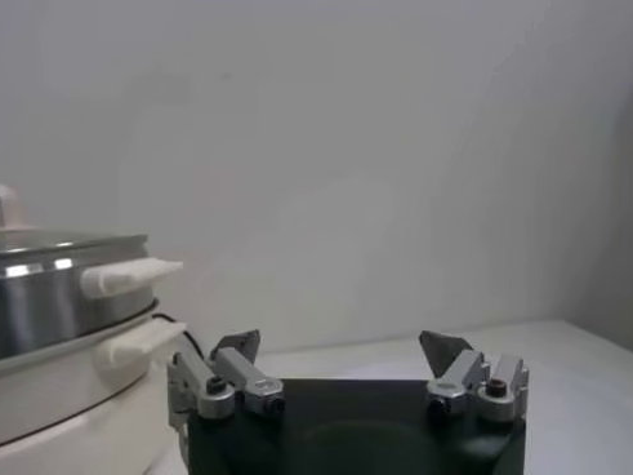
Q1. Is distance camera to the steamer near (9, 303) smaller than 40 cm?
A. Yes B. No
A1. A

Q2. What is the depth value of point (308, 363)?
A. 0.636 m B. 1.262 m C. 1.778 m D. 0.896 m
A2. A

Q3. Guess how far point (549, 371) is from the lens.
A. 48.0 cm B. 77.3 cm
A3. A

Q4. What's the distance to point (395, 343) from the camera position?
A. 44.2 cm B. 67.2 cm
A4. B

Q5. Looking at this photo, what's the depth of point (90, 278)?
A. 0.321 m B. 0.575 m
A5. A

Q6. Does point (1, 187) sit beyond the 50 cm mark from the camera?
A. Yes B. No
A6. B

